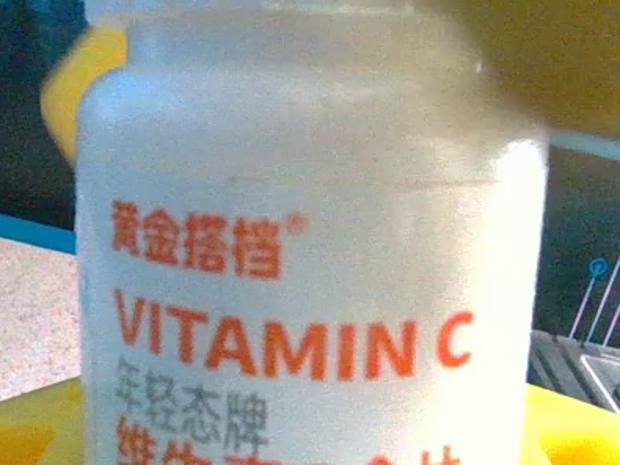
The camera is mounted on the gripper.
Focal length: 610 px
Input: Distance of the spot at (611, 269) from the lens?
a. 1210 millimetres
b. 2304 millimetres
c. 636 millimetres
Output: c.
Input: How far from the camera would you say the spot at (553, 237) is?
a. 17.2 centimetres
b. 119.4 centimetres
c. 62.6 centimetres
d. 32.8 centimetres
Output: c.
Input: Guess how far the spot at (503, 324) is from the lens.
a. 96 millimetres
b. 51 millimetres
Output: b.
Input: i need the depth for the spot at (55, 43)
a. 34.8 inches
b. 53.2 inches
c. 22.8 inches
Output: c.
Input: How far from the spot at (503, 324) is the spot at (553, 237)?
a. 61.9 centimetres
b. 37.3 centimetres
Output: a.
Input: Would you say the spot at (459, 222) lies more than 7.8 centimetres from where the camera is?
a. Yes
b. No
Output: b.
